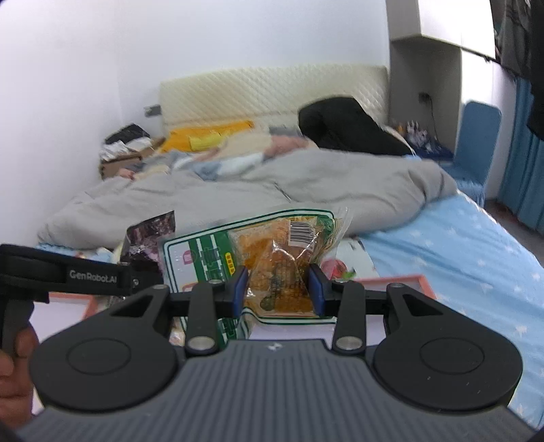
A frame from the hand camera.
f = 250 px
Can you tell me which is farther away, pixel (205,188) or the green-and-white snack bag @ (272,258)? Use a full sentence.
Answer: Depth comparison of pixel (205,188) and the green-and-white snack bag @ (272,258): the farther is pixel (205,188).
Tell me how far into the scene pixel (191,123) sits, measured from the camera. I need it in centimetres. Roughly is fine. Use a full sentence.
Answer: In this image, the depth of pixel (191,123) is roughly 182 centimetres.
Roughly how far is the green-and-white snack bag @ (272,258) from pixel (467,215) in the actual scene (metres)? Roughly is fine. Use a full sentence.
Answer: The straight-line distance between the green-and-white snack bag @ (272,258) and pixel (467,215) is 0.87 metres.
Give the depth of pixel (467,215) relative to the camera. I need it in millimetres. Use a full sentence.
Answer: The z-distance from the camera to pixel (467,215) is 702 millimetres.
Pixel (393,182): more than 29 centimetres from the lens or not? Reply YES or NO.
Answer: YES
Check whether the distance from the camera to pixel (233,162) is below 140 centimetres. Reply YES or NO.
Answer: YES
